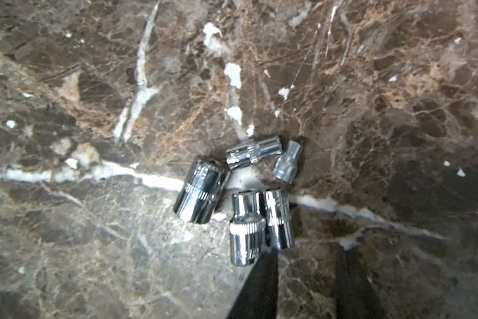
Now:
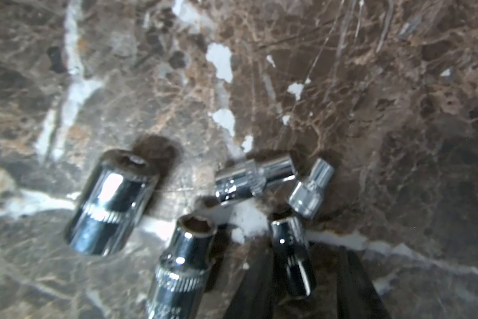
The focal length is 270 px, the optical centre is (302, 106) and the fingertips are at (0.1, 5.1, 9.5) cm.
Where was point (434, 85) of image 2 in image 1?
[384, 88]
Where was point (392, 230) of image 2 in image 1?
[357, 197]
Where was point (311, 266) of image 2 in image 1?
[293, 223]
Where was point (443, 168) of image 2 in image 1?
[395, 149]
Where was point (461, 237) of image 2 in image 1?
[412, 204]
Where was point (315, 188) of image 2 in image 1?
[290, 161]
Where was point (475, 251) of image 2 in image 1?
[425, 216]
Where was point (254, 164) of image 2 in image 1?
[253, 142]
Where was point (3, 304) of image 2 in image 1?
[84, 241]
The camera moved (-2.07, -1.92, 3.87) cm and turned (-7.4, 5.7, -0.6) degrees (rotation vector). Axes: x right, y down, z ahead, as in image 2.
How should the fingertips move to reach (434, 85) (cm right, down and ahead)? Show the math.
Same point in image 1: (384, 88)
Lens distortion: small
With the camera's turn undone = (384, 88) rotated by (7.4, -5.7, 0.6) degrees = (357, 54)
Disparity in x = 357 - 434 = -77 px
Pixels from centre = 357 - 302 = 55 px
Depth = (focal length * move right - pixels from centre * move ahead) / disparity = (270 * (-2.07) - 55 * 3.87) / (-77) = (-558.9 - 212.85) / (-77) = -771.75 / (-77) = 10.0 cm
Right of the camera = (x - centre x) * depth / focal length = (434 - 302) * 10.0 / 270 = 4.9 cm
Down from the camera = (y - centre y) * depth / focal length = (85 - 106) * 10.0 / 270 = -0.8 cm
From the fingertips = (right, down, depth) - fingertips = (4.9, -0.8, 10.0) - (0.1, 5.1, 9.5) = (4.8, -5.9, 0.5) cm
Would closing now pinch that exact spot? no
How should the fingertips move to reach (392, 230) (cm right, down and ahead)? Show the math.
Same point in image 1: (357, 197)
Lens distortion: small
With the camera's turn undone = (357, 197) rotated by (7.4, -5.7, 0.6) degrees = (327, 159)
Disparity in y = 159 - 230 = -71 px
Pixels from centre = 159 - 106 = 53 px
Depth = (focal length * move down - pixels from centre * move ahead) / disparity = (270 * (-1.92) - 53 * 3.87) / (-71) = (-518.4 - 205.11) / (-71) = -723.51 / (-71) = 10.2 cm
Right of the camera ≈ 3.4 cm
Down from the camera ≈ 4.4 cm
From the fingertips = (right, down, depth) - fingertips = (3.4, 4.4, 10.2) - (0.1, 5.1, 9.5) = (3.3, -0.7, 0.7) cm
Would closing now pinch that exact spot? maybe
